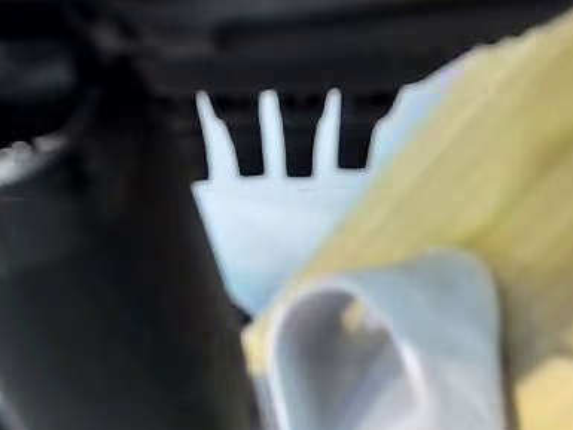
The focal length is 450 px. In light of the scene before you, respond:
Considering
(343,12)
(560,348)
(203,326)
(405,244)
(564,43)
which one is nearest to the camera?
(343,12)

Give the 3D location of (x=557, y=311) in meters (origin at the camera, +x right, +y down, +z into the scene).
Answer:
(0.111, 0.039, 0.184)

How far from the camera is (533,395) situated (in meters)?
0.17

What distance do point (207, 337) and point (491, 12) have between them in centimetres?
6.5

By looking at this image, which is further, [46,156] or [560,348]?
[560,348]

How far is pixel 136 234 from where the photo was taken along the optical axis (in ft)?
0.21

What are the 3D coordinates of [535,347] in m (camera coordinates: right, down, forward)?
(0.102, 0.054, 0.185)

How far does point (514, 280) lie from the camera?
208 millimetres

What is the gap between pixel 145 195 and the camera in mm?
64

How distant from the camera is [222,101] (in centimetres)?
9.7

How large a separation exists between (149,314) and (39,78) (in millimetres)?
35

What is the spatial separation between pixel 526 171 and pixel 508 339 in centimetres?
8.5

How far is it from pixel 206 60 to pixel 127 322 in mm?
39

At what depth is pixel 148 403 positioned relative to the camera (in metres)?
0.07

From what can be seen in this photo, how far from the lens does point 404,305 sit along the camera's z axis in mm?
182

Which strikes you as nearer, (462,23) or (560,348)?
(462,23)

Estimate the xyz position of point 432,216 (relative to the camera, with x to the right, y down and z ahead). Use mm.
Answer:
(89, 1, 270)

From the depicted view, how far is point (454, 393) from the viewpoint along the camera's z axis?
0.560ft

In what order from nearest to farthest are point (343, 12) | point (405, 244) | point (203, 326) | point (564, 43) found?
1. point (343, 12)
2. point (203, 326)
3. point (564, 43)
4. point (405, 244)

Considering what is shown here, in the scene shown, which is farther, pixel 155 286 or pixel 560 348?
pixel 560 348

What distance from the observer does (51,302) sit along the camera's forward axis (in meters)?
0.06
